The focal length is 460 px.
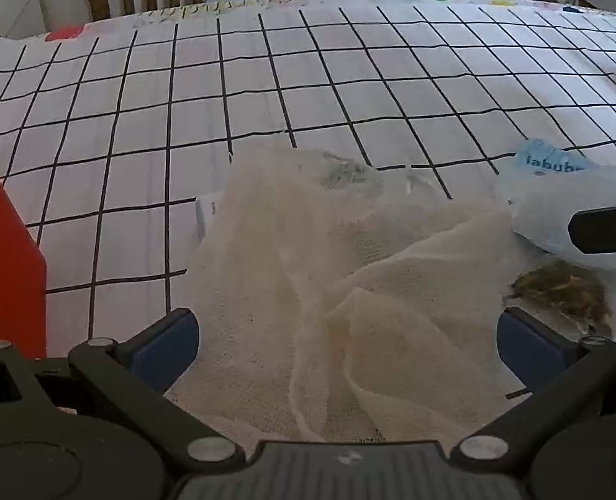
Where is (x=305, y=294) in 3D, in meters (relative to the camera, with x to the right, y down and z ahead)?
(-0.001, 0.016, 0.164)

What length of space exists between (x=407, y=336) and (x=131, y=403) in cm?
9.8

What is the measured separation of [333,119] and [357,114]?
0.017 meters

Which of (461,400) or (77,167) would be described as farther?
(77,167)

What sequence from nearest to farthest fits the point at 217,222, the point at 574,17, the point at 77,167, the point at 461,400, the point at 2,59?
the point at 461,400
the point at 217,222
the point at 77,167
the point at 2,59
the point at 574,17

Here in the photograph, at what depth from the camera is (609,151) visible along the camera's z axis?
0.274 meters

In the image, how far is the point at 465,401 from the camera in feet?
0.470

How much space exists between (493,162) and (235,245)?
17.2cm

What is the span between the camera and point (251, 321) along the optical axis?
15.7 cm

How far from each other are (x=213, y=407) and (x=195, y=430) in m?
0.073

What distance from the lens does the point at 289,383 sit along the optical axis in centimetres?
14.5

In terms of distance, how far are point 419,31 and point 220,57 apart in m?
0.175

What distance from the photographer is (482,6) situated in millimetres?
418

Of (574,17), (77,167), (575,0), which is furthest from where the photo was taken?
(575,0)

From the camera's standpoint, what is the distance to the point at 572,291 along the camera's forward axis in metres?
0.192

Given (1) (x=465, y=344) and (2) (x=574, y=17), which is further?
(2) (x=574, y=17)

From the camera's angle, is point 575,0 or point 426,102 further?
point 575,0

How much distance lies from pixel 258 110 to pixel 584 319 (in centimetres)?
22.9

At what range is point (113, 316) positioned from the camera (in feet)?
0.654

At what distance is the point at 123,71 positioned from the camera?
32.1 cm

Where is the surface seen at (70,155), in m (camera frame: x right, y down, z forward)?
(-0.153, -0.056, 0.266)

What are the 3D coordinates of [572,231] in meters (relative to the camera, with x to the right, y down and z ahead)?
(0.111, -0.006, 0.174)

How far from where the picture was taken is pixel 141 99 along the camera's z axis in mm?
300
